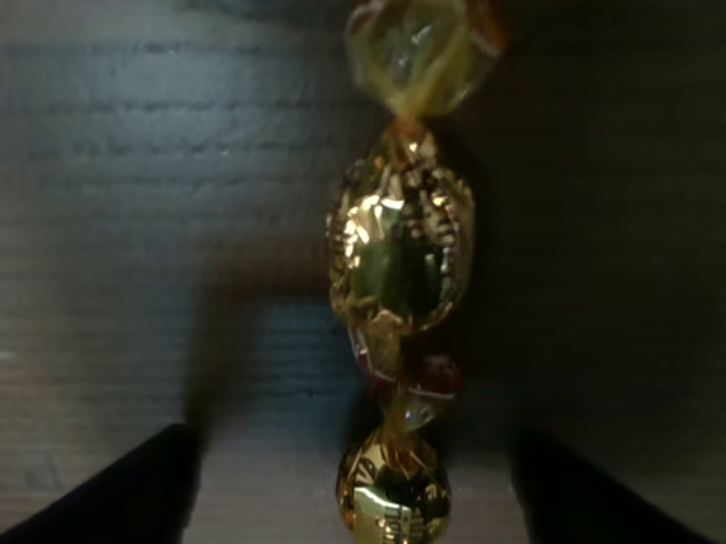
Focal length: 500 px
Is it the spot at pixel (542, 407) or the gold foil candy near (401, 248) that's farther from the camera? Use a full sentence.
Looking at the spot at pixel (542, 407) and the gold foil candy near (401, 248), the one further back is the spot at pixel (542, 407).
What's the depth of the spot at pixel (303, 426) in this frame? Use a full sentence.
The spot at pixel (303, 426) sits 9.7 centimetres from the camera.
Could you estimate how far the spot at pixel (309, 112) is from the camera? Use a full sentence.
The spot at pixel (309, 112) lies at roughly 7.2 centimetres from the camera.
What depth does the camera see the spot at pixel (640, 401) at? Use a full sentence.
From the lens, the spot at pixel (640, 401) is about 9.3 centimetres away.
